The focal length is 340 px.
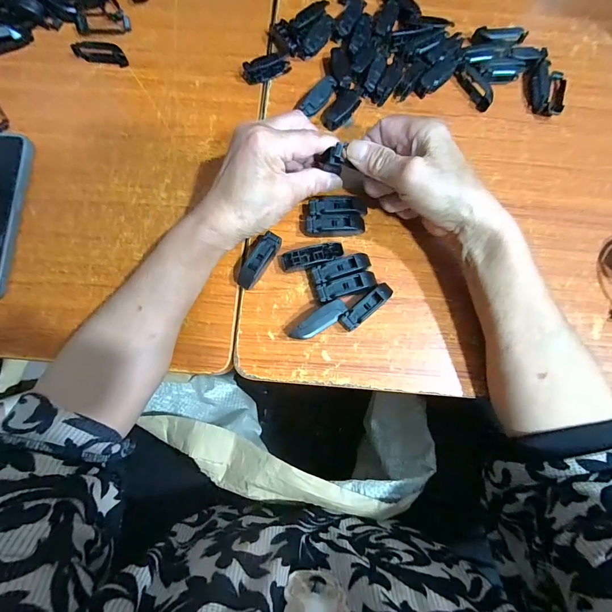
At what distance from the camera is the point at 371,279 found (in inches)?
12.21

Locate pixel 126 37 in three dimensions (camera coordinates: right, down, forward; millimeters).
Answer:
(-197, -294, 375)

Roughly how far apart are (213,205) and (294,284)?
0.320 feet

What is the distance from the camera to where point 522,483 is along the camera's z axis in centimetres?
26.5

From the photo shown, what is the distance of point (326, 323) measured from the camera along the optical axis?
298 millimetres

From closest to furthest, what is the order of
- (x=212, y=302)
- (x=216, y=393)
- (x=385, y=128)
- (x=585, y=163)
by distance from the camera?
(x=385, y=128) → (x=212, y=302) → (x=585, y=163) → (x=216, y=393)

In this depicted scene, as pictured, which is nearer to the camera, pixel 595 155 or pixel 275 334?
pixel 275 334

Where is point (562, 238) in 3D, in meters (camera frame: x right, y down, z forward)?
(0.254, -0.067, 0.339)

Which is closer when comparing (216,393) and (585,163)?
(585,163)

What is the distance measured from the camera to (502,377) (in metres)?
0.28

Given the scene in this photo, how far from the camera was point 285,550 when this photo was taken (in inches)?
9.89

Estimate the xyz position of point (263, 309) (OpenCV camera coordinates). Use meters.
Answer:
(-0.039, 0.003, 0.313)

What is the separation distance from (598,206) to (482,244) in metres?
0.18

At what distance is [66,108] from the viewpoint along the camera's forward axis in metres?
0.36

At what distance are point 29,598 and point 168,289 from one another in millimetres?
191

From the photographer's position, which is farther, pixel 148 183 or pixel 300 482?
pixel 148 183

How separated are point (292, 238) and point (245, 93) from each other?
0.562 feet

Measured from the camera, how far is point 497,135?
358mm

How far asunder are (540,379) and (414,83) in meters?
0.31

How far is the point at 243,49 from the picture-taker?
37.4 centimetres

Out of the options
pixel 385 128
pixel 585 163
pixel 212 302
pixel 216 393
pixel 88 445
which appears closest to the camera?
pixel 88 445

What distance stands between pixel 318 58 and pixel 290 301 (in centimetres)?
26.7

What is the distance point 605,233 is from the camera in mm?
338
